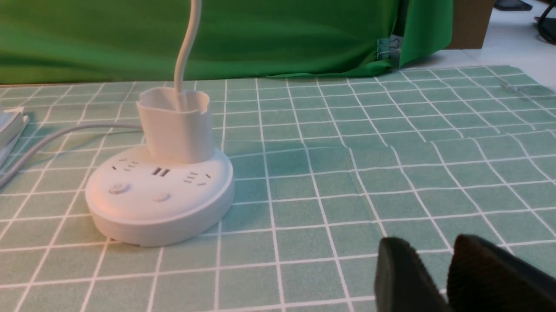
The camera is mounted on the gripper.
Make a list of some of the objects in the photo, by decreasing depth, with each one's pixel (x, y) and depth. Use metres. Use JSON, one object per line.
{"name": "brown cardboard box", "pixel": [471, 17], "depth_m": 0.688}
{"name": "green cloth", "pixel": [51, 41], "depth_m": 0.597}
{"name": "white round power strip", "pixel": [134, 197], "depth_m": 0.338}

